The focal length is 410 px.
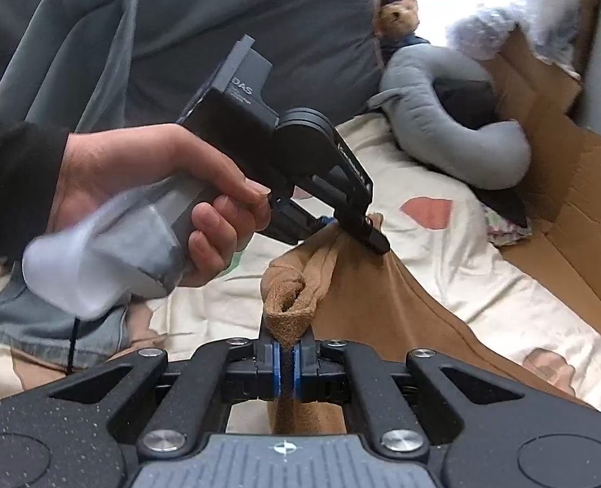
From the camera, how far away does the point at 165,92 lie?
581mm

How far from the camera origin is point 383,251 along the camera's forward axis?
1.076ft

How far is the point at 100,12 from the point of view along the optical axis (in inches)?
13.81

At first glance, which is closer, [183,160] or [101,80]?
[183,160]

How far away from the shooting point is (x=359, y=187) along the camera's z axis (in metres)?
0.28

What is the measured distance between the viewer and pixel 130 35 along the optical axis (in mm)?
365

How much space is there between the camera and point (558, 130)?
0.57 m

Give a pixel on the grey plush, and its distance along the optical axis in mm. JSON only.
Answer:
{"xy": [455, 130], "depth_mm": 560}

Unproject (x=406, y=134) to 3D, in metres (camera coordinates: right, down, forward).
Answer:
(0.163, -0.167, 0.593)

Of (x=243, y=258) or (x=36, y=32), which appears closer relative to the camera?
(x=36, y=32)

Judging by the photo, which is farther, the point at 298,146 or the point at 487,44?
the point at 487,44

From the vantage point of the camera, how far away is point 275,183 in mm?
270

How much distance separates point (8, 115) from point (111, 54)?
13.3 centimetres

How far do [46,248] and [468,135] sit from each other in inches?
22.46

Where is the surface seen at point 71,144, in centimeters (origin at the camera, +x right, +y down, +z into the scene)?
(-12.4, -5.3, 19.0)

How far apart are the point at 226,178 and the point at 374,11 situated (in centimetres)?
59.9

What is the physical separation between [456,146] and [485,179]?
0.07 meters

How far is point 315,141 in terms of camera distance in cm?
24.8
